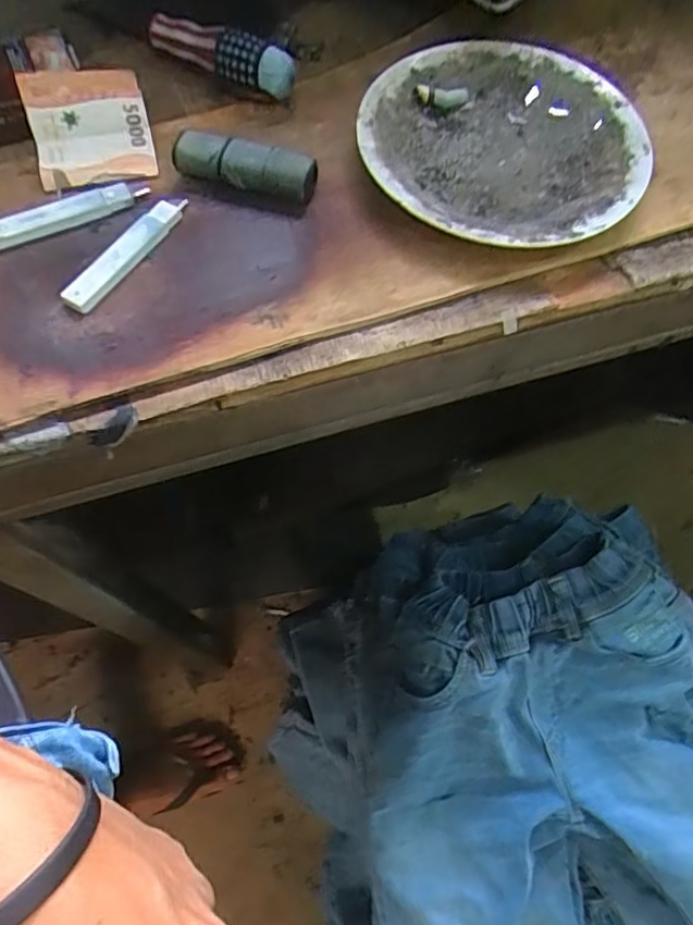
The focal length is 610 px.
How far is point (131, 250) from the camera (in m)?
0.330
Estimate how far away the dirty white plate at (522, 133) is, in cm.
37.6
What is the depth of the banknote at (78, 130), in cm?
35.6
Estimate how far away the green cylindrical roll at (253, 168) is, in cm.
35.3
